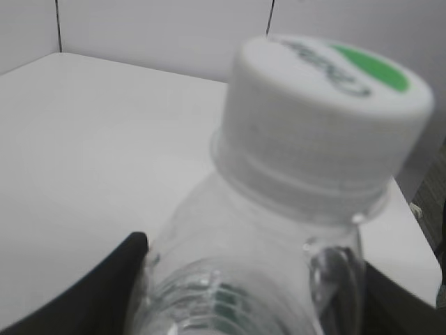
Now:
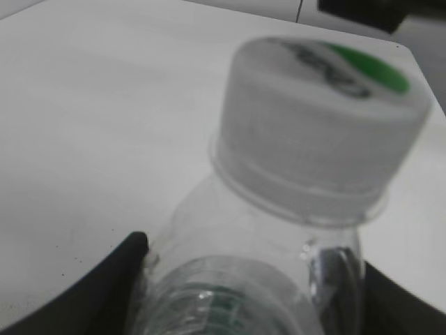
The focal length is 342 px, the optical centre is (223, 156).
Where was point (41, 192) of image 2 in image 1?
out of view
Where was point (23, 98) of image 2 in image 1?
out of view
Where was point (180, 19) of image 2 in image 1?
[143, 84]
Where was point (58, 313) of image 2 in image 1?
on the gripper
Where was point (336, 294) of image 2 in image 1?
on the gripper
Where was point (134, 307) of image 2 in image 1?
on the gripper
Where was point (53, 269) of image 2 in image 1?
out of view
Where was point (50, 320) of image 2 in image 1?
on the gripper
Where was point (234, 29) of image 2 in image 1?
[195, 93]
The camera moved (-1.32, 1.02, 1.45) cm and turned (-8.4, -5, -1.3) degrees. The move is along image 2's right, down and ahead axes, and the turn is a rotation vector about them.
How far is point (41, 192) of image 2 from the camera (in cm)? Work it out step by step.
Match in image 1: out of view, so can't triangulate
Estimated depth ≈ 26.8 cm
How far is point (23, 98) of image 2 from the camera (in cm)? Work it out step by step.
Match in image 1: out of view, so can't triangulate
Estimated depth ≈ 36.2 cm
